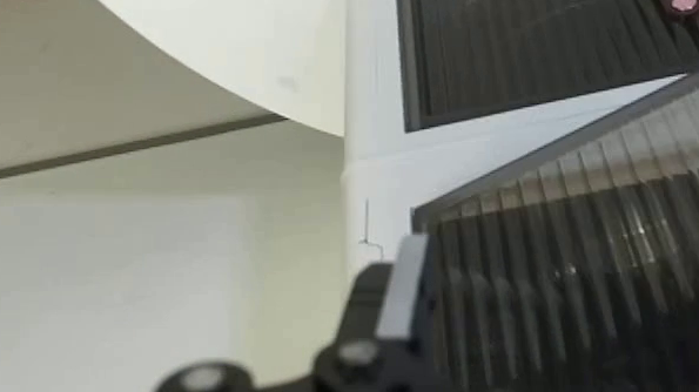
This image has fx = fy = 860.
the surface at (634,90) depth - 0.484 metres
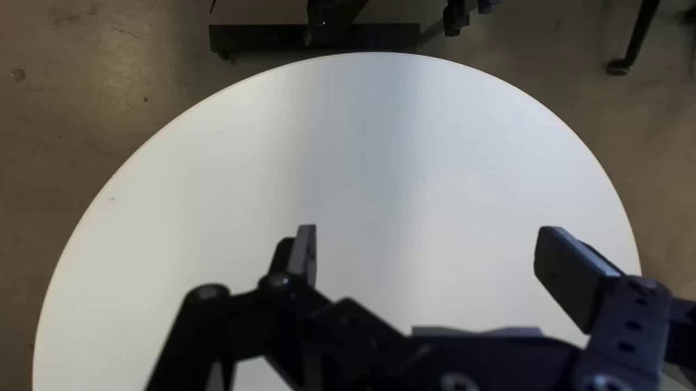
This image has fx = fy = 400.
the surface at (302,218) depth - 0.547 metres
